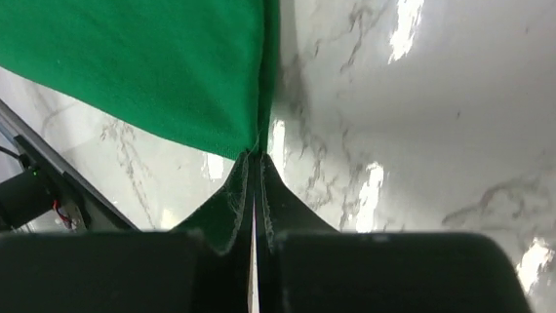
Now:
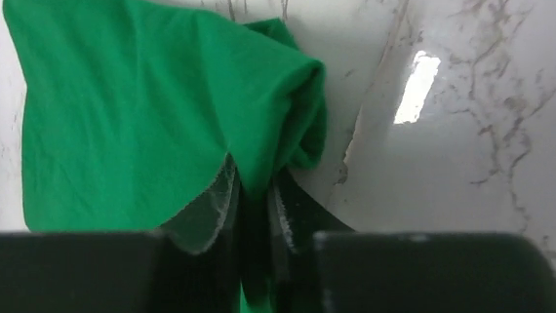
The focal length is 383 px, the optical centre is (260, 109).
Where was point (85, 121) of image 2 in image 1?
out of view
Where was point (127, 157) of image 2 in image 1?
out of view
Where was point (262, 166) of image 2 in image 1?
moved
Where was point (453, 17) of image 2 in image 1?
out of view
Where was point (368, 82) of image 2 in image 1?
out of view
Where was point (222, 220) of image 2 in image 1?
on the gripper
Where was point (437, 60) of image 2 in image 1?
out of view
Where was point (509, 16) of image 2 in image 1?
out of view
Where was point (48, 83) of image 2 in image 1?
out of view
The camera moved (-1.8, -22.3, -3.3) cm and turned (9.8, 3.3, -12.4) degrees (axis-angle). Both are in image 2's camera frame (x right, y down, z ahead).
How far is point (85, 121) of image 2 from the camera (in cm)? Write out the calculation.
Match in image 1: out of view, so can't triangulate
Depth by eye: about 22.4 cm
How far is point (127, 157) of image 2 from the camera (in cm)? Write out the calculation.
Match in image 1: out of view, so can't triangulate
Depth by eye: about 20.0 cm
